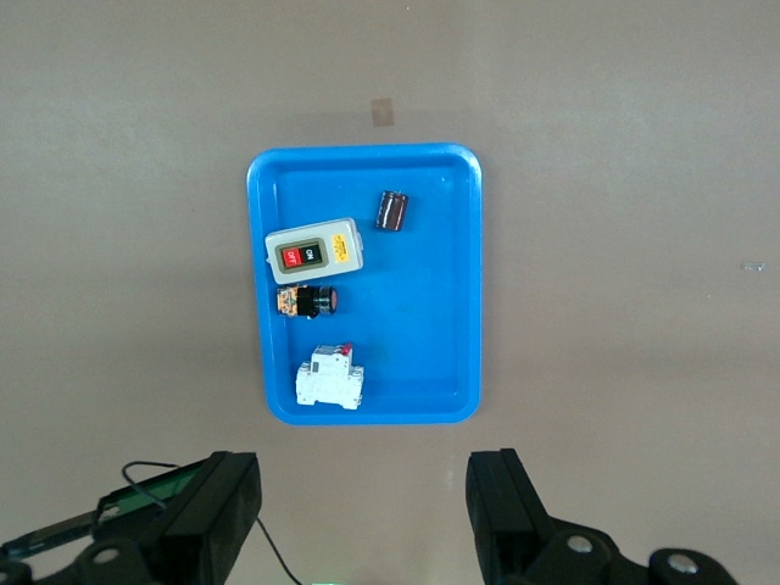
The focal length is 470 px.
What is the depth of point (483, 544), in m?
0.141
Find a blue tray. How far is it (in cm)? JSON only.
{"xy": [410, 310], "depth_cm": 58.4}
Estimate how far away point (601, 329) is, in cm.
58.2
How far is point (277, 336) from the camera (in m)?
0.572
